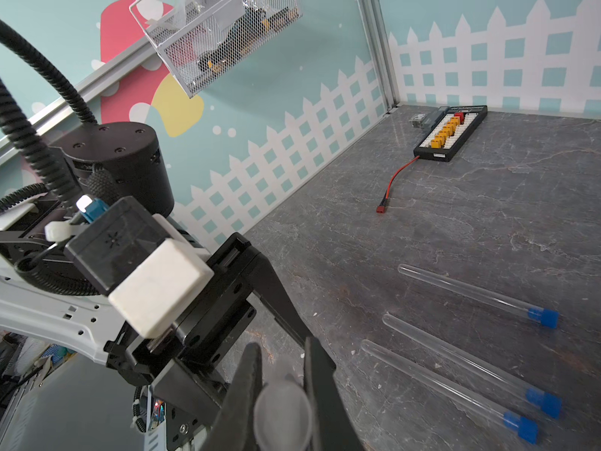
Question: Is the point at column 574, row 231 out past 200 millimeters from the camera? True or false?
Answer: True

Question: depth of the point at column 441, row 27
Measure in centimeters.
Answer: Around 56 centimeters.

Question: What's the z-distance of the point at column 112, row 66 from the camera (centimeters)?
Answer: Somewhere near 44 centimeters.

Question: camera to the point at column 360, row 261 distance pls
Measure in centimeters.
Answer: Around 44 centimeters.

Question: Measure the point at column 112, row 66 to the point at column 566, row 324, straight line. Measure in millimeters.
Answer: Close to 741 millimeters.

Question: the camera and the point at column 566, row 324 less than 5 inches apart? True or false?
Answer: False

